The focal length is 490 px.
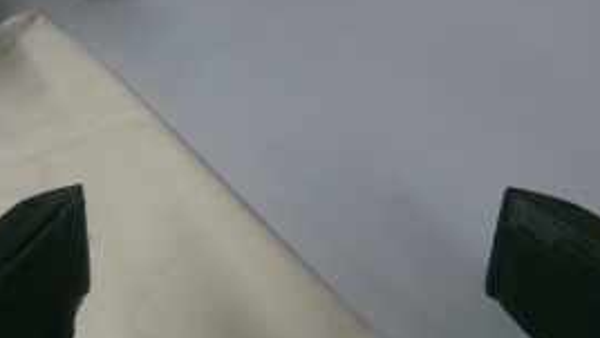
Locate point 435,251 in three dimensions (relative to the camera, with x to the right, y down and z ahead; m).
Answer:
(0.046, 0.029, 0.175)

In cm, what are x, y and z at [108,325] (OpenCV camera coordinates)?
(-6.7, 5.5, 16.2)

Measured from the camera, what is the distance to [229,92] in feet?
0.767

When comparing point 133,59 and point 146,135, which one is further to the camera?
point 133,59

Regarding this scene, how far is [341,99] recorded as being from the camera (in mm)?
226

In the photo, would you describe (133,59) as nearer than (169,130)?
No

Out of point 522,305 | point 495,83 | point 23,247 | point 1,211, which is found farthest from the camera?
point 495,83

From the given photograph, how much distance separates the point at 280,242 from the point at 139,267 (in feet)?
0.176

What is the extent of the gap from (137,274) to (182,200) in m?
0.036

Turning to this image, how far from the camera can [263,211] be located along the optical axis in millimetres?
190

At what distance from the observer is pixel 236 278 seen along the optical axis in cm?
17.2

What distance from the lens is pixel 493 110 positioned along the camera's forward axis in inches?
8.49

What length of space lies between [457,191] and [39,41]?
0.244 meters

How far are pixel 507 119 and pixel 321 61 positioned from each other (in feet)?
0.285

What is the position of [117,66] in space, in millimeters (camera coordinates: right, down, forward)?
(-98, -56, 254)

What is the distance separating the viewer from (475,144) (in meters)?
0.205

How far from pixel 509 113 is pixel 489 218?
5.5cm

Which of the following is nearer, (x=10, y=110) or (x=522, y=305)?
(x=522, y=305)

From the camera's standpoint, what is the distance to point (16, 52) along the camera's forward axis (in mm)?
270

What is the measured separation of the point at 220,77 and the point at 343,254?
114mm

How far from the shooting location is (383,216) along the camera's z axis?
186mm

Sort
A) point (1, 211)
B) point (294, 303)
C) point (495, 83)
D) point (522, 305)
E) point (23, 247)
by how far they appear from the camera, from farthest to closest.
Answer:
point (495, 83)
point (1, 211)
point (294, 303)
point (522, 305)
point (23, 247)

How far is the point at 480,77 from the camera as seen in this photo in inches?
9.03
